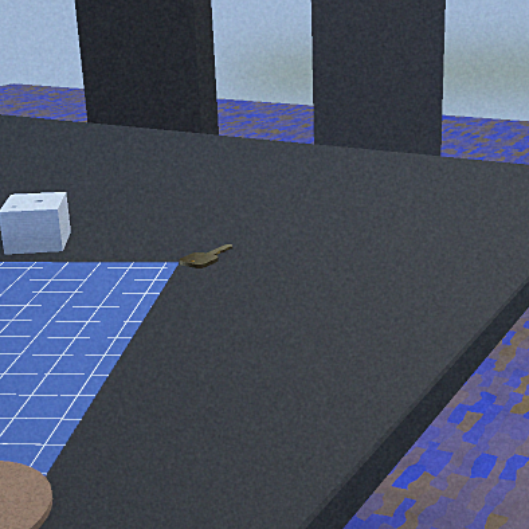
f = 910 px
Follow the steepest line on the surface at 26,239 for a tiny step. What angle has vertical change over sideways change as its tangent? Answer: 90 deg
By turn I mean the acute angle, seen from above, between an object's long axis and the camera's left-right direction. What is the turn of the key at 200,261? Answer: 53 deg
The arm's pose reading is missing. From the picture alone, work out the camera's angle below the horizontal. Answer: 19 deg
